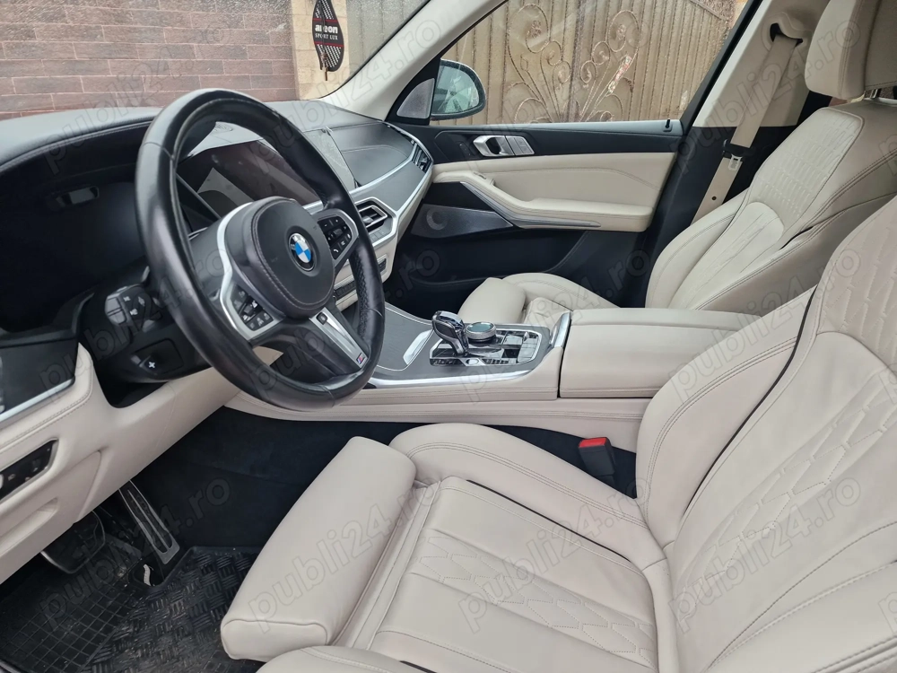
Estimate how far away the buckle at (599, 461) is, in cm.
95.2
